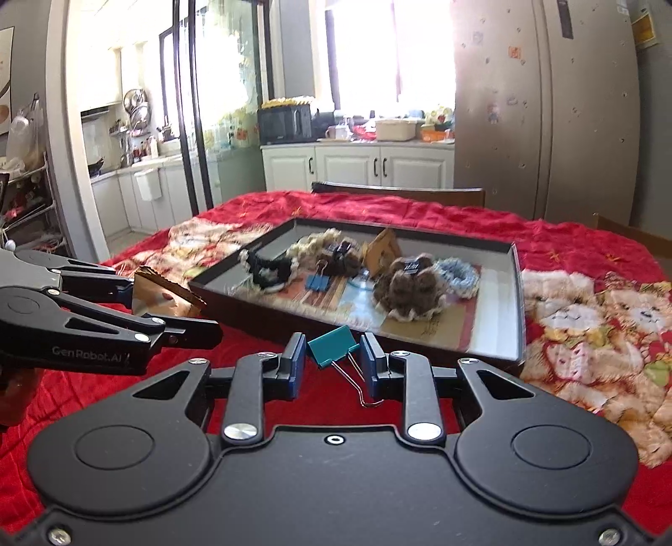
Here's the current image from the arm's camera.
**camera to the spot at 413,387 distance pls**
Close to 0.07 metres.

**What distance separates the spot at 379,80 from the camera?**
I'd estimate 2.01 metres.

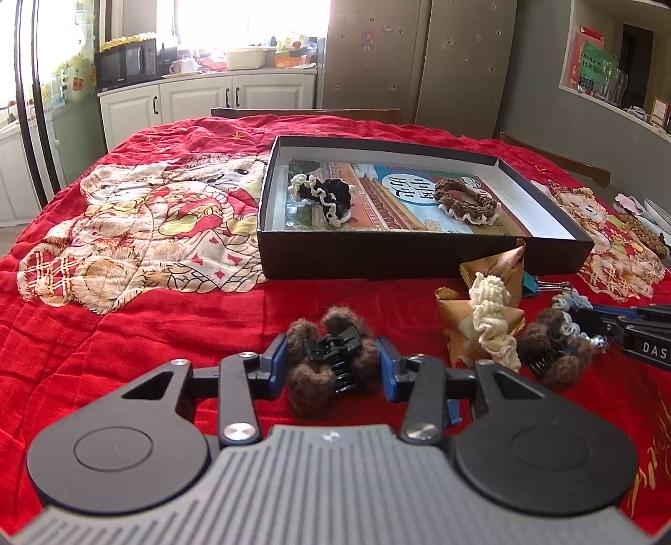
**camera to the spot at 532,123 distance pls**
Close to 1.17 metres.

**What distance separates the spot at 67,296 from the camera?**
I'd estimate 0.18 metres.

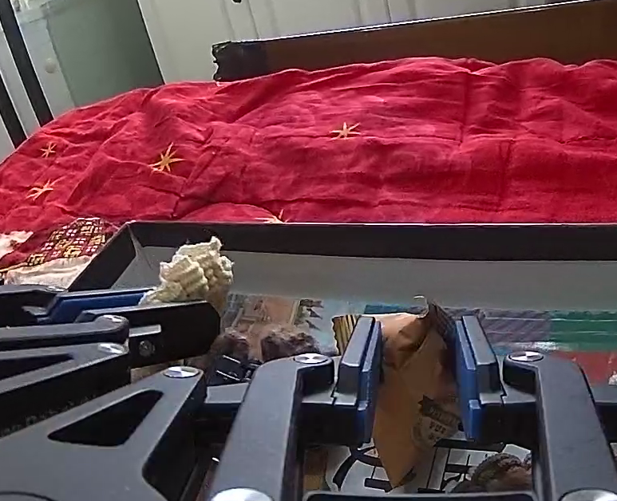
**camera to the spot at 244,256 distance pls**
Close to 0.26 metres.

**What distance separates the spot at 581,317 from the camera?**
I'd estimate 0.20 metres.

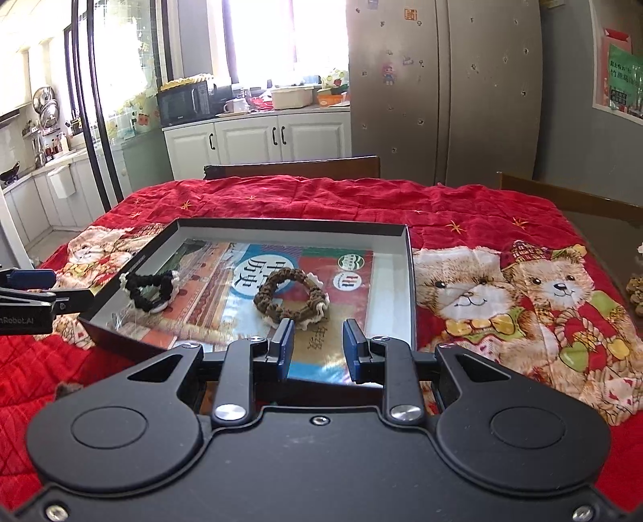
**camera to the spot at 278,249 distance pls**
Close to 0.37 metres.

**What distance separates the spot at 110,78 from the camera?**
I'd estimate 1.41 metres.

